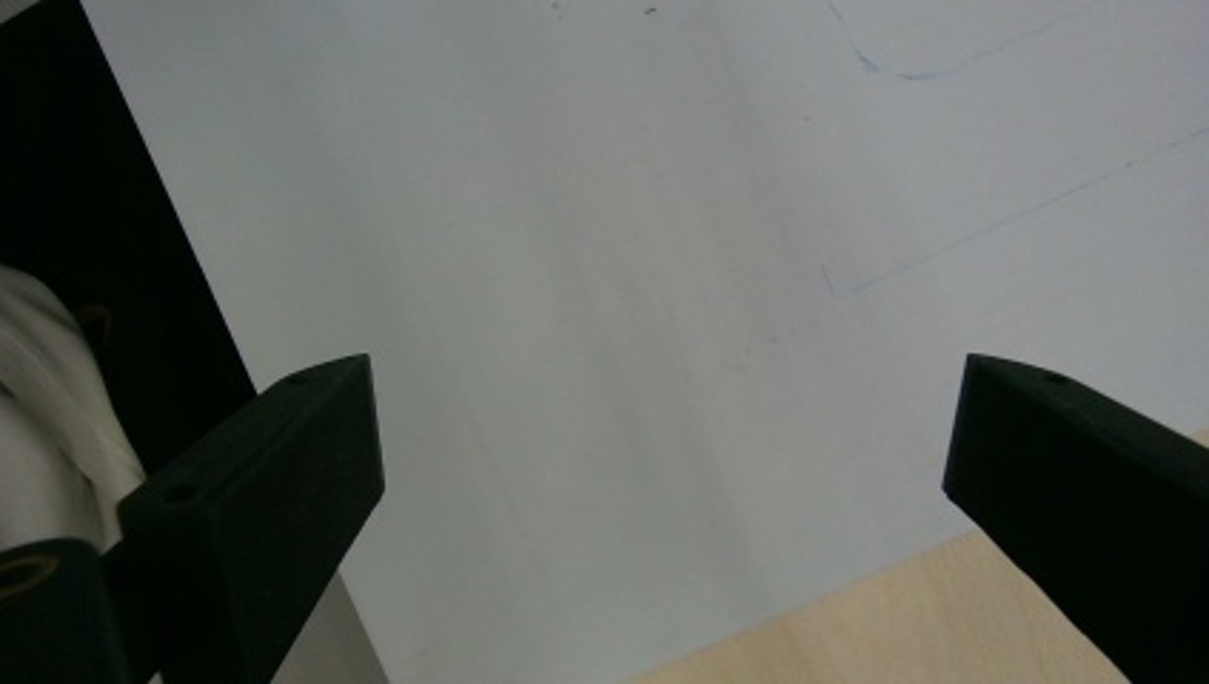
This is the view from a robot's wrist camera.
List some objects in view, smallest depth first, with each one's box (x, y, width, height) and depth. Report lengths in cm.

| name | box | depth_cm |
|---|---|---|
| white paper sheet | [86, 0, 1123, 684] | 33.1 |
| white cloth | [0, 265, 145, 285] | 50.0 |

